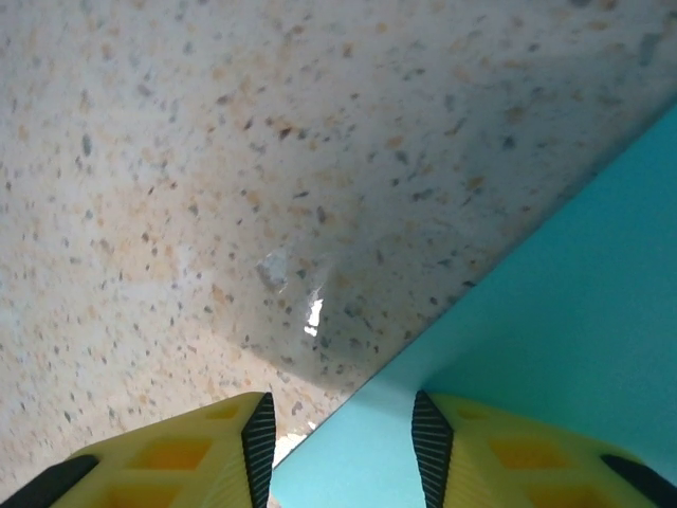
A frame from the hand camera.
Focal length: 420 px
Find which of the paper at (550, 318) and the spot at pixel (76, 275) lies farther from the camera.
spot at pixel (76, 275)
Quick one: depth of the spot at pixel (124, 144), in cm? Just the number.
10.6
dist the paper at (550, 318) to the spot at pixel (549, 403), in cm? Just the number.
1.8
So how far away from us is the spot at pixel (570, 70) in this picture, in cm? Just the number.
6.5
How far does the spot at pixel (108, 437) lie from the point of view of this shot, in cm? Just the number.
14.7
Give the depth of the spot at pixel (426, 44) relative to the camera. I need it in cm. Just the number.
7.2
